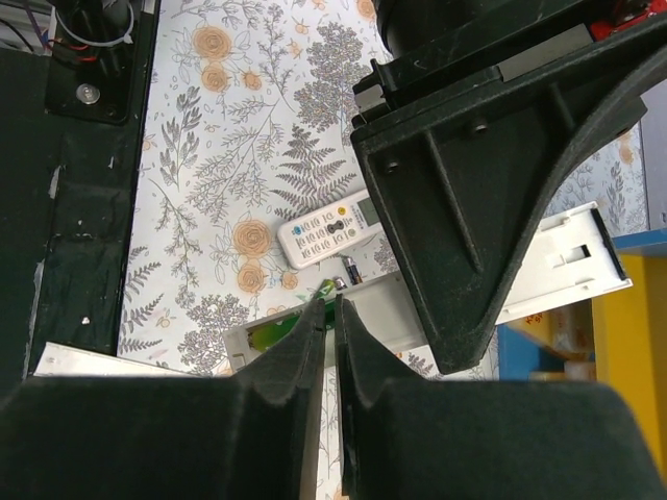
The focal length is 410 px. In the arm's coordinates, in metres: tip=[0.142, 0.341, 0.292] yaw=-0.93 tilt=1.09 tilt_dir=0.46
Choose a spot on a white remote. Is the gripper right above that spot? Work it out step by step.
White remote: at (314, 236)
Going straight down, the gripper lands at: (327, 307)
Offset right in the image ≈ 0.065 m, ignoring height (the point only appears left of the landing spot because of the viewpoint)
Offset up in the image ≈ 0.086 m
Image right, in the arm's axes = (cos(yaw), sin(yaw)) = (cos(-0.93), sin(-0.93)) = (0.598, -0.802)
Image up, in the arm's axes = (-sin(yaw), cos(yaw)) = (0.802, 0.598)
Move = offset right × image right + offset up × image up = 0.065 × (0.598, -0.802) + 0.086 × (0.802, 0.598) = (0.108, -0.001) m
Goal = tip + move = (0.142, 0.341) + (0.108, -0.001) = (0.250, 0.340) m
Distance to move = √(0.108² + (-0.001)²) = 0.108 m
Lined up (within 0.02 m)? 0.108 ≥ 0.02, so no
